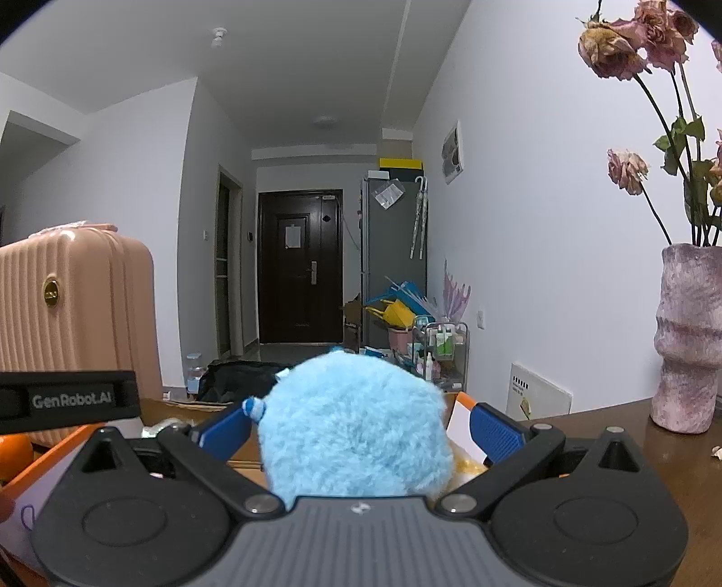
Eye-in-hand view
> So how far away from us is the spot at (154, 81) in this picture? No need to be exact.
185 cm
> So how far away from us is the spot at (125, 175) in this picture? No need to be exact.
206 cm
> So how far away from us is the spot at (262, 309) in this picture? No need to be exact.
446 cm
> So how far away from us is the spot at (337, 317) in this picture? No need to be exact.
455 cm
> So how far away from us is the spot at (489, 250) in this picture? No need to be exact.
149 cm
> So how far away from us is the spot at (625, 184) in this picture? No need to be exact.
31 cm
